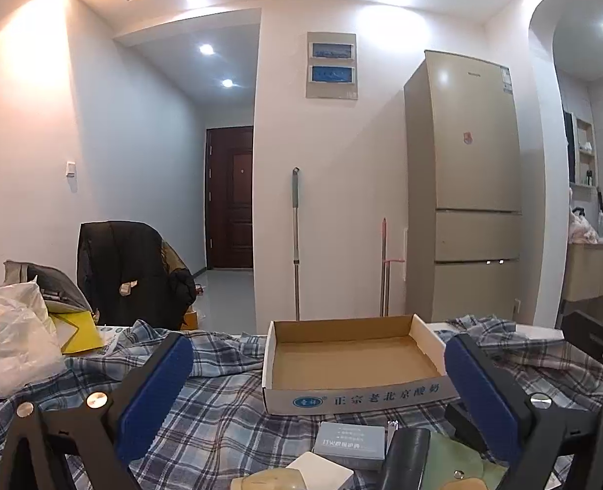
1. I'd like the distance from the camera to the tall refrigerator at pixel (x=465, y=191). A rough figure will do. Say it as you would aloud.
Four feet.
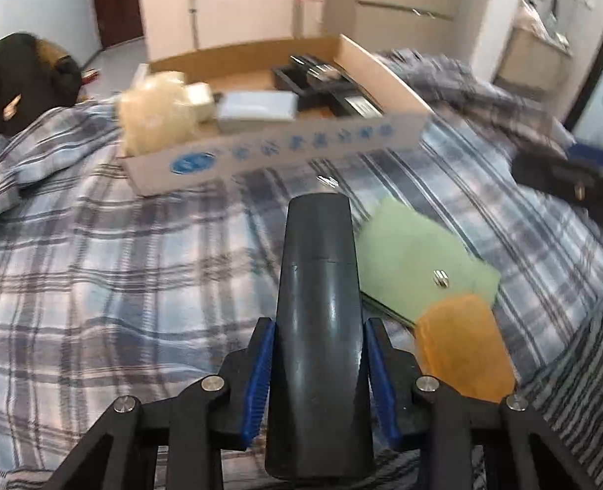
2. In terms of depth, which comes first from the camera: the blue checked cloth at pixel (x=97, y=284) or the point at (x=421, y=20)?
The blue checked cloth at pixel (x=97, y=284).
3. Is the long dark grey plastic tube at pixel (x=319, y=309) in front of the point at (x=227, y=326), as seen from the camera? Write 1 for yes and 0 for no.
1
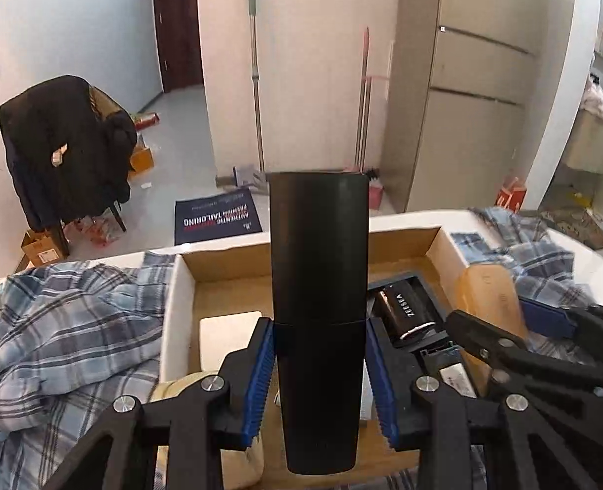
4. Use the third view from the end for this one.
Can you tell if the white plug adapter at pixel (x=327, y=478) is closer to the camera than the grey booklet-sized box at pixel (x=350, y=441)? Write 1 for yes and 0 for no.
1
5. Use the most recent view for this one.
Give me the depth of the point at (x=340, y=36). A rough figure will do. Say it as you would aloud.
Four feet.
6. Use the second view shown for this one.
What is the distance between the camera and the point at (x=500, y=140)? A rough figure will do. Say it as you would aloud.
One foot.
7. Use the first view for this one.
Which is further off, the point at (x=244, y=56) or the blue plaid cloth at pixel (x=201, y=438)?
The point at (x=244, y=56).
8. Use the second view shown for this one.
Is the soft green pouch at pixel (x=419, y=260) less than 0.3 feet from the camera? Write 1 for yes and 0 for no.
0
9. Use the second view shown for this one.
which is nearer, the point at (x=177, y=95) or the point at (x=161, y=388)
The point at (x=161, y=388).
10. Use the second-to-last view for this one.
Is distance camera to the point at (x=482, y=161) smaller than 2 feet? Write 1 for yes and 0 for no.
1
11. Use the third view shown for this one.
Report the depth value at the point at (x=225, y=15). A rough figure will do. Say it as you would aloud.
Four feet.
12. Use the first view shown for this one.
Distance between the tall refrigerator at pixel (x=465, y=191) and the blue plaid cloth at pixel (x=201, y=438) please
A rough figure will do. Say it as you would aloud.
Five feet.
